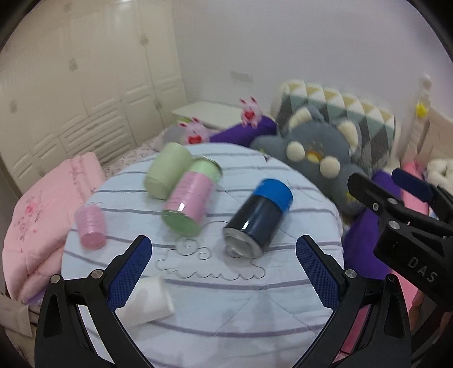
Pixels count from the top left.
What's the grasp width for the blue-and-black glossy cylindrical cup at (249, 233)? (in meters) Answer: Around 0.059 m, I'd say.
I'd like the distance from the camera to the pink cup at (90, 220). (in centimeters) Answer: 24.9 cm from the camera.
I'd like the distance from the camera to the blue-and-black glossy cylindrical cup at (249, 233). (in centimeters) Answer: Around 20.2 cm.
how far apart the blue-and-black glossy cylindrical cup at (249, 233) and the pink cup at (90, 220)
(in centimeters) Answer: Estimated: 27.9 cm.
